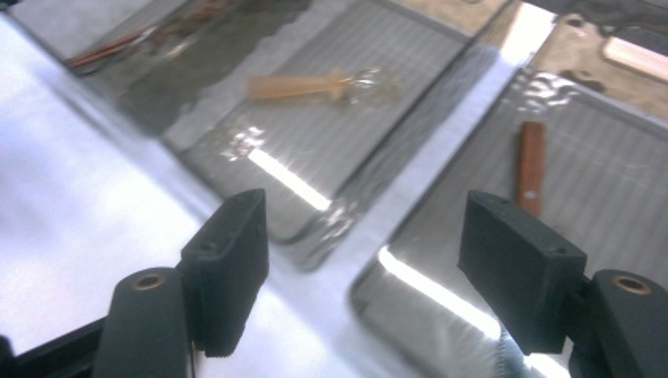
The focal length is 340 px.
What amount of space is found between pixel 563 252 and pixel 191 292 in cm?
7.4

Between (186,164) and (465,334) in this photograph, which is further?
(186,164)

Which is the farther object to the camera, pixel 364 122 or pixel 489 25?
pixel 364 122

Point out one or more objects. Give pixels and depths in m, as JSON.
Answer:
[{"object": "wooden-handled utensil", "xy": [530, 166], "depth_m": 0.241}]

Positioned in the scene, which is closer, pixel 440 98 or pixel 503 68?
pixel 440 98

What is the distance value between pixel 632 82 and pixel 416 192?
0.179 metres

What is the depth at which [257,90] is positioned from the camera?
0.287 meters

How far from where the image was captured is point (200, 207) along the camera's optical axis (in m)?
0.261

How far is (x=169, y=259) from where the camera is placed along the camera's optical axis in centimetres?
24.6

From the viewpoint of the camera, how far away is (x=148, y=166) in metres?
0.281

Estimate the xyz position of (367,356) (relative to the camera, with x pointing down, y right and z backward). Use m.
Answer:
(0.103, 0.021, -0.209)

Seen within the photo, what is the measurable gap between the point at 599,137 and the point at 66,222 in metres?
0.416

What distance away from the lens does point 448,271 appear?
8.87 inches

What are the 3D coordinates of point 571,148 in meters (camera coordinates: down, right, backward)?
(-0.031, 0.181, -0.258)

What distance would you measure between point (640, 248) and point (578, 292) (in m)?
0.220

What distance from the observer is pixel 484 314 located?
0.697ft

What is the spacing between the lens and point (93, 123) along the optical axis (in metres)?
0.304

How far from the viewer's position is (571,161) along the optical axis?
0.254 metres
